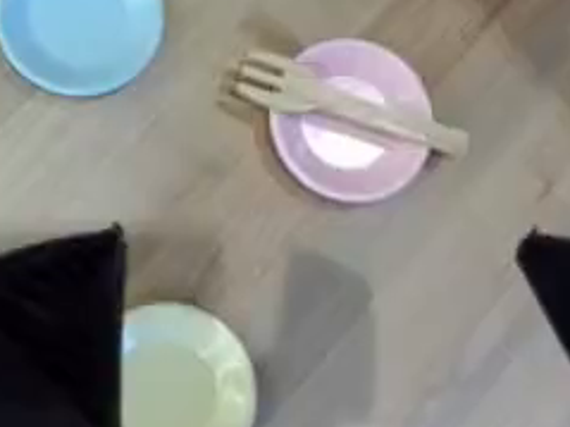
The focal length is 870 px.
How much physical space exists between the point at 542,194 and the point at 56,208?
23.9 cm

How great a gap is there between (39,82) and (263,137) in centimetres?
11.0

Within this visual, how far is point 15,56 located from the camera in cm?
38.2

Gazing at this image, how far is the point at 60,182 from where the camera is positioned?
391mm

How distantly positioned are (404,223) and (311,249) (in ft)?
0.158

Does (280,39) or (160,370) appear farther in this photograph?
(280,39)

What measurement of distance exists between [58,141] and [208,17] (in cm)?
9.6

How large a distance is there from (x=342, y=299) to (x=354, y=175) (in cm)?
5.9

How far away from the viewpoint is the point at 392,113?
0.426m

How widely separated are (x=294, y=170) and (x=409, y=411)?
12.4cm

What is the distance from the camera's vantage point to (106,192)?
397 millimetres

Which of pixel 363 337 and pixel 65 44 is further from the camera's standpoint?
pixel 363 337

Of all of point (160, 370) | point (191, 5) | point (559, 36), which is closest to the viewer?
point (160, 370)

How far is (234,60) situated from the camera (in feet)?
1.388

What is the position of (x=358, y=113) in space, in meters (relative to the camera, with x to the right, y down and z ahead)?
(0.033, -0.047, 0.419)

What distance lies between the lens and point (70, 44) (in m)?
0.397

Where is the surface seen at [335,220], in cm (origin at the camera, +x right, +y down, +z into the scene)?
(2.3, 0.3, 42.6)

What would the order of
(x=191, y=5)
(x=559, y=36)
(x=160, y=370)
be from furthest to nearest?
(x=559, y=36) > (x=191, y=5) > (x=160, y=370)

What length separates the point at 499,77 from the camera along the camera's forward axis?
0.460 metres

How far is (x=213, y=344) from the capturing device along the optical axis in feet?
1.290

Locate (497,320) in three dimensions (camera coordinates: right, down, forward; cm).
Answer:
(9.9, 5.1, 44.2)

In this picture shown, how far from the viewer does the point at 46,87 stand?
385mm
